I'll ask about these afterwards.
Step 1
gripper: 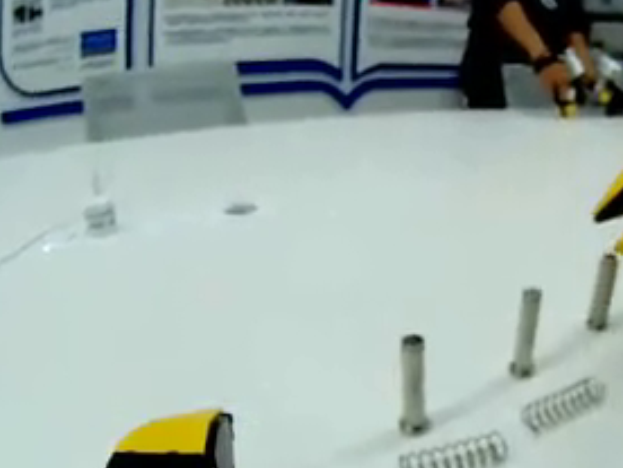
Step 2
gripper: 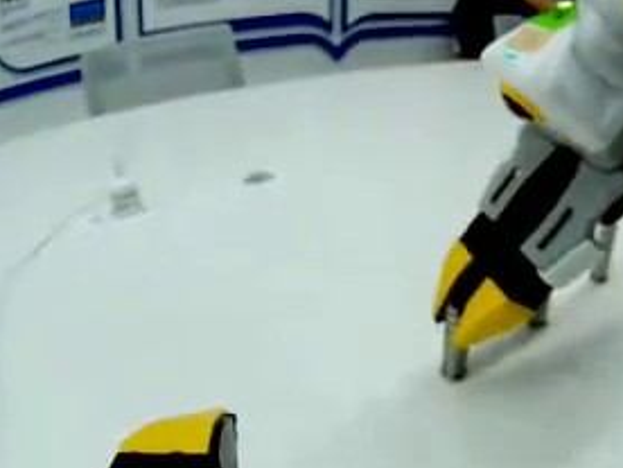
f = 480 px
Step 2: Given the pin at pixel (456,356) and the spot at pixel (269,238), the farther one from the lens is the spot at pixel (269,238).
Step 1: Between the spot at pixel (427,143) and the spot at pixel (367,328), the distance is twenty-four inches.
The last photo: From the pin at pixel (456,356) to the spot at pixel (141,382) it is eight inches.
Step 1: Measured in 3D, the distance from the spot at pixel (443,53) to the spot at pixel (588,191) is eighty-two inches.
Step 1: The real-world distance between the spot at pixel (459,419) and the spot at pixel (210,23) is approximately eighty-four inches.
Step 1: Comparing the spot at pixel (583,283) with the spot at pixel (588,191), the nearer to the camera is the spot at pixel (583,283).
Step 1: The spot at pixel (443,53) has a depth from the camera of ninety-six inches.
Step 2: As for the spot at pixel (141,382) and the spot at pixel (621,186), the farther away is the spot at pixel (141,382).
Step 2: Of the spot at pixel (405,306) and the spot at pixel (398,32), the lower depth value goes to the spot at pixel (405,306).
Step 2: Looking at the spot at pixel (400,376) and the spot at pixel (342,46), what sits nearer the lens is the spot at pixel (400,376).
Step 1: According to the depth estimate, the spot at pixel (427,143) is thirty-five inches from the camera.
